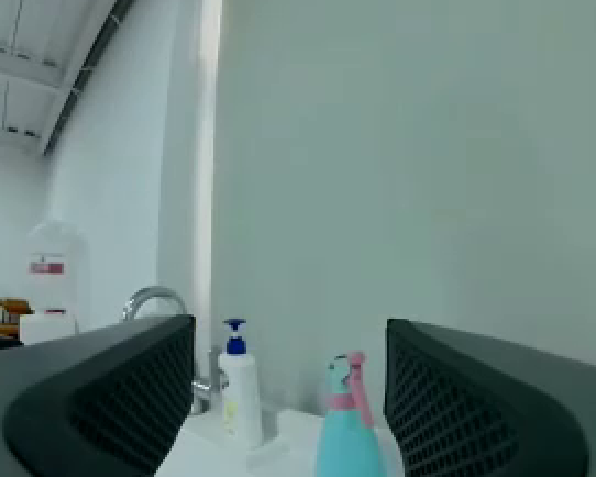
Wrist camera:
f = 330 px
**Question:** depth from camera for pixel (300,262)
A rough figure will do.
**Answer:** approximately 75 cm

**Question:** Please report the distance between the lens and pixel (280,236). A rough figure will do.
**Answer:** approximately 80 cm

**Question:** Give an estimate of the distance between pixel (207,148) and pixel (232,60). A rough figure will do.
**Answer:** approximately 32 cm

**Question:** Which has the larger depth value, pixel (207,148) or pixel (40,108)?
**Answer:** pixel (40,108)

